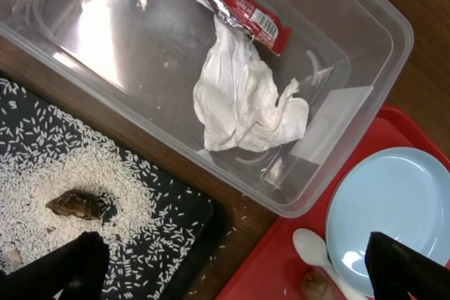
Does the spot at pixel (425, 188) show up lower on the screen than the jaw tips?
no
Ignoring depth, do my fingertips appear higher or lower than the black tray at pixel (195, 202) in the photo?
lower
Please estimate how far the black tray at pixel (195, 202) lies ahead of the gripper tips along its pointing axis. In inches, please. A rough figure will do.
7
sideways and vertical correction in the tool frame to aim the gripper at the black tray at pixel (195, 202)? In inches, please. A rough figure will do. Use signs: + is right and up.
(-2, -4)
